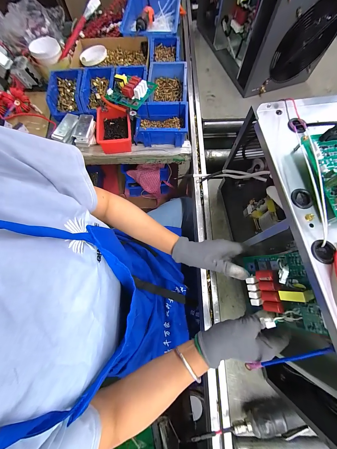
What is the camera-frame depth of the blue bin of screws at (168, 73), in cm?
57.4
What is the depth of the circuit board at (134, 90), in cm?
52.2
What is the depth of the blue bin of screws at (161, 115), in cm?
53.3
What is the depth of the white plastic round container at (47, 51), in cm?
58.8
